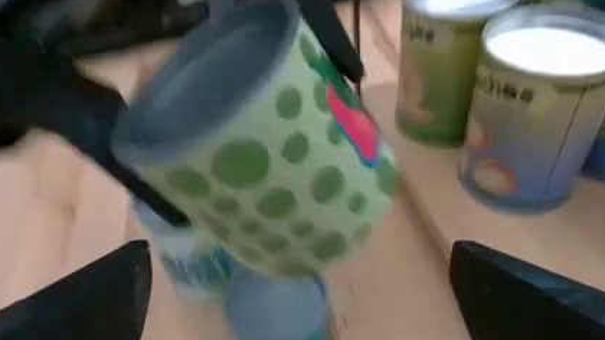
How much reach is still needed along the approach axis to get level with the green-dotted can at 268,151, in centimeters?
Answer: 0.8
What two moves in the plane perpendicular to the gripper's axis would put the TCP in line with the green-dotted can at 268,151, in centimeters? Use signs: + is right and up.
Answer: (-1.0, 2.3)
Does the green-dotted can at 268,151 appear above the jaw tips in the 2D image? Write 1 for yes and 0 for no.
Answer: 1
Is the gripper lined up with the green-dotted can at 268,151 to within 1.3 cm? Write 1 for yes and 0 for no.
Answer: 0
